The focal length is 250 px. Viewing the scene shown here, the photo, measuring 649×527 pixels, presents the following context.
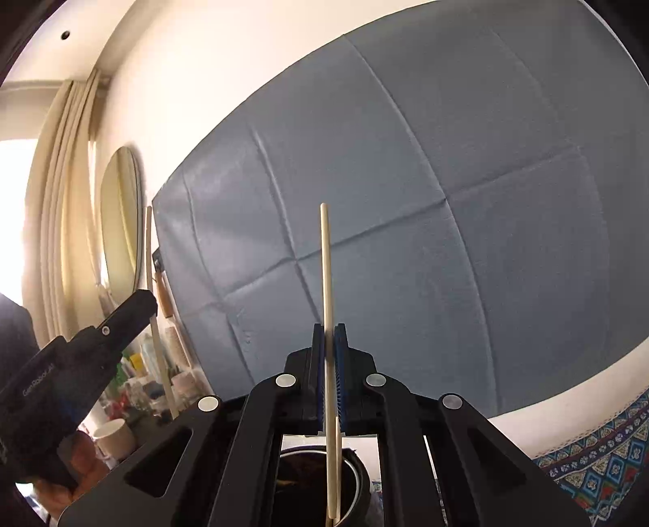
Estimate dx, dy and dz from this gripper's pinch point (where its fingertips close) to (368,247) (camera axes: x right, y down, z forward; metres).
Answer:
(0.053, -0.064, 0.168)

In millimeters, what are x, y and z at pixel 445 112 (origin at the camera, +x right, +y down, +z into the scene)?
(145, -189, 229)

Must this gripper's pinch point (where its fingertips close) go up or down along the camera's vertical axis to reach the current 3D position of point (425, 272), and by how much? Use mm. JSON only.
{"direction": "up", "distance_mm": 35}

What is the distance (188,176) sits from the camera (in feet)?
1.450

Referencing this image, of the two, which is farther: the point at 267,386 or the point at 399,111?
the point at 399,111

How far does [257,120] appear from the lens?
34.5 cm

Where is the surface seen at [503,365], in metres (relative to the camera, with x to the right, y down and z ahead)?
(0.227, 0.119, 0.237)

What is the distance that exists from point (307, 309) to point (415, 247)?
170 mm

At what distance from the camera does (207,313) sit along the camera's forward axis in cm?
46.5

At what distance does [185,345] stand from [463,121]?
67.5 centimetres

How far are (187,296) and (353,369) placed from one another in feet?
1.672

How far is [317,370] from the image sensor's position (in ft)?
0.290

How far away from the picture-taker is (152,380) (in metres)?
0.594

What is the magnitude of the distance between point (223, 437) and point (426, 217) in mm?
273

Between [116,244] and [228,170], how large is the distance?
2.190 feet

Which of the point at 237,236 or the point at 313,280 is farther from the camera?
the point at 237,236

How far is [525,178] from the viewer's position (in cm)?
20.0

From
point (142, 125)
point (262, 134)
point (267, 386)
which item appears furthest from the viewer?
point (142, 125)

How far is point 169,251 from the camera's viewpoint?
1.665 ft

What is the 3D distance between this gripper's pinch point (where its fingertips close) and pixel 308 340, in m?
0.238

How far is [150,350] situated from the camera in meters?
0.573

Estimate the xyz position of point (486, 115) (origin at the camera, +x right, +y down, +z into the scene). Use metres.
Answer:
(0.192, -0.184, 0.205)

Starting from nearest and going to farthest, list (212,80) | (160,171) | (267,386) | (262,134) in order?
(267,386), (262,134), (212,80), (160,171)

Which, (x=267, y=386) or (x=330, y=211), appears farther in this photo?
(x=330, y=211)

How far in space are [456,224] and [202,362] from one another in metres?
0.579

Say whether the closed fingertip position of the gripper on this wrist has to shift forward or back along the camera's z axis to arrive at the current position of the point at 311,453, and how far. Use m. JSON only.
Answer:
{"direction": "forward", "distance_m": 0.032}

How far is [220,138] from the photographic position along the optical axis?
38.8 centimetres
